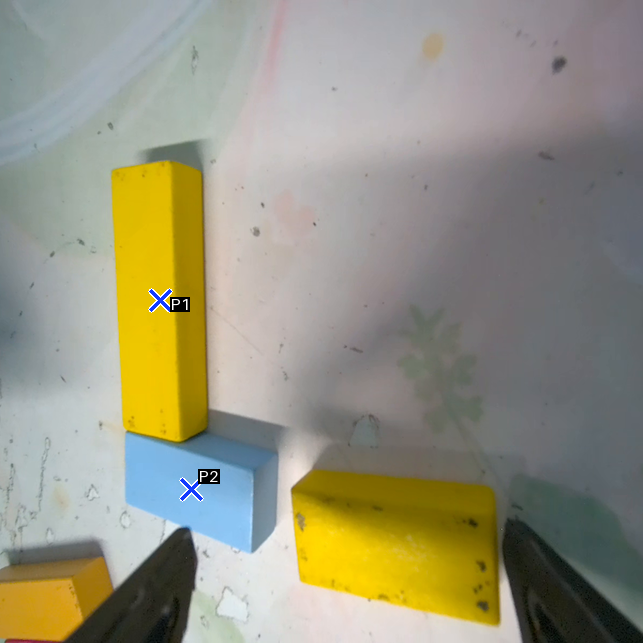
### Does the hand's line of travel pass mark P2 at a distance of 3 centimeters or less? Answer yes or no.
no

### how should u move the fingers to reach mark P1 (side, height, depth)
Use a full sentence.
Along the gripper's own axes, mark P1 is offset from the fingertips by 6.3 centimeters left, 4.0 centimeters up and 5.4 centimeters forward.

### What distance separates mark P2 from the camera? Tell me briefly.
Mark P2 lies at roughly 13.0 centimeters from the camera.

